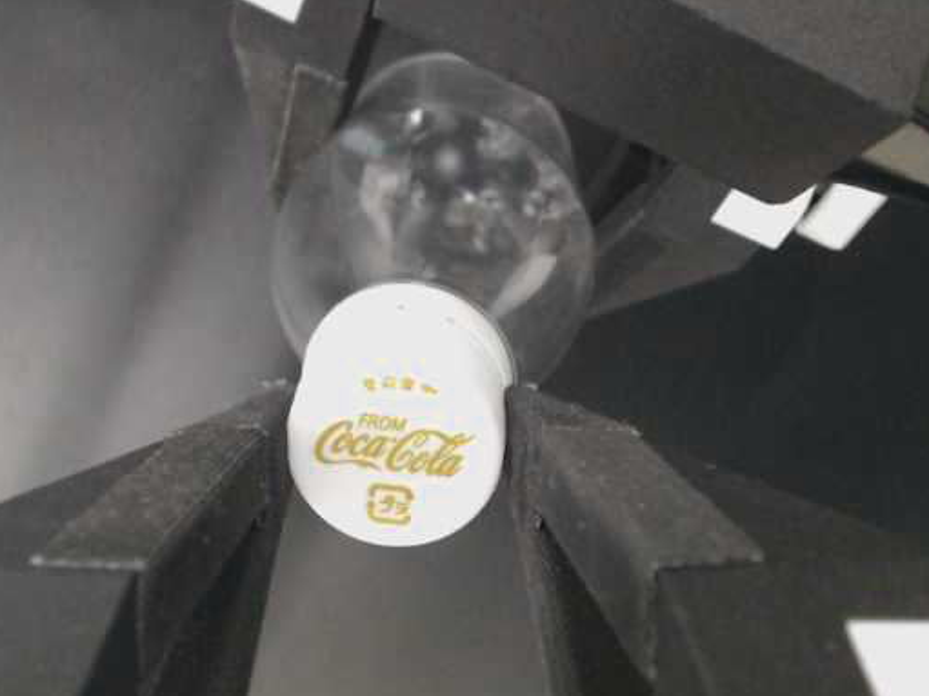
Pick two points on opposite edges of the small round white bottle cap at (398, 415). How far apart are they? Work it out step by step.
True span ≈ 3.7 cm
Edges: (383, 543), (414, 282)
Span in pixels = √((414 − 383)² + (543 − 282)²) = 263 px
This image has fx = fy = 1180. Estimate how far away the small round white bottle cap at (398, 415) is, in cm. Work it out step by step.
Depth = focal length × true span ÷ span in pixels = 1180 × 3.7 ÷ 263 = 16.6 cm
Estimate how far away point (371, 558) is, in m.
0.39
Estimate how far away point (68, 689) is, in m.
0.08
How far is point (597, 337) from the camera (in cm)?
35.5
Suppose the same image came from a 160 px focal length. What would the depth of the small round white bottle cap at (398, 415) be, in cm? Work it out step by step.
Depth = focal length × true span ÷ span in pixels = 160 × 3.7 ÷ 263 = 2.3 cm
